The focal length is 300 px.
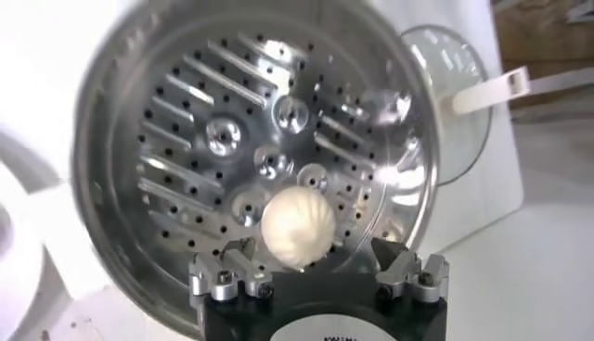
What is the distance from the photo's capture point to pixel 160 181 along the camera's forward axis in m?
0.28

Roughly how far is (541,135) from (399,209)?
3.382 feet

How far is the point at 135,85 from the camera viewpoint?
25.5cm

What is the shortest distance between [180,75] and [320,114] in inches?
5.64

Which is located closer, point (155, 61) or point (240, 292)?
point (240, 292)

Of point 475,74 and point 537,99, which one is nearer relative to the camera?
point 475,74

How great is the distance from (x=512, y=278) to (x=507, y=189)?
26.9 cm

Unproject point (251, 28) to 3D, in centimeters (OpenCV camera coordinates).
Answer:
(-4.8, -13.9, 29.4)

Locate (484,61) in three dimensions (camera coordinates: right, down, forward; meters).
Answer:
(0.380, -0.227, 0.621)

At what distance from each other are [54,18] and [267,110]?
0.30 metres

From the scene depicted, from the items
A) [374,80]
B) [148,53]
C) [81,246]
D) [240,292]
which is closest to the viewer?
[240,292]

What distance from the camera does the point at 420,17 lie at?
56.1 centimetres

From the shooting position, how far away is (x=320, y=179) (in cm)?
33.1

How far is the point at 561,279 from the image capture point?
0.42 metres

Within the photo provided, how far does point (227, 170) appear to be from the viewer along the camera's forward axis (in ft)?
0.98

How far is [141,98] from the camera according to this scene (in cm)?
26.2

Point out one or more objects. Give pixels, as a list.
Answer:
- glass lid [445,83]
- baozi [298,226]

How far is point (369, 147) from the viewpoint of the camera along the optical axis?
34.6 cm
